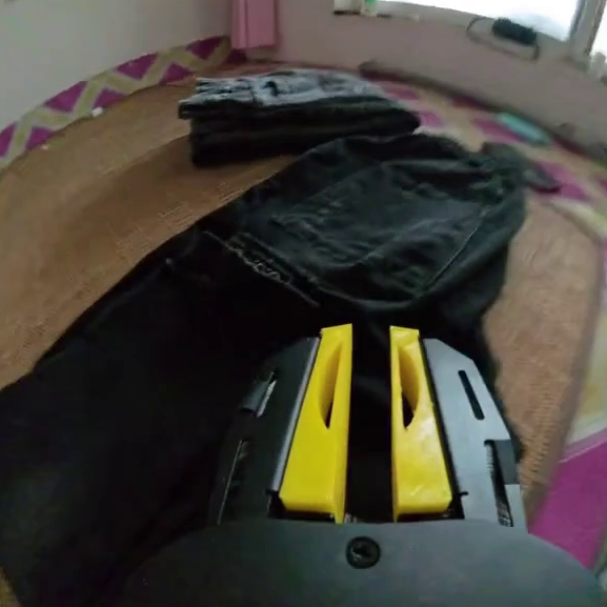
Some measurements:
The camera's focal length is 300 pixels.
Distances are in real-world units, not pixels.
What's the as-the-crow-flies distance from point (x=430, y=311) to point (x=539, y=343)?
13.1 cm

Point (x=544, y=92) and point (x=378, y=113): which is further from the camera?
point (x=544, y=92)

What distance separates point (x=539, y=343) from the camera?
22.8 cm

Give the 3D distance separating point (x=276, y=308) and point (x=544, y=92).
120.6 cm

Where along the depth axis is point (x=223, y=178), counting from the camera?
43.7 cm

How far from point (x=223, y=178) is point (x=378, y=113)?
27.6 cm

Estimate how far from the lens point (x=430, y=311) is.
22.5 cm

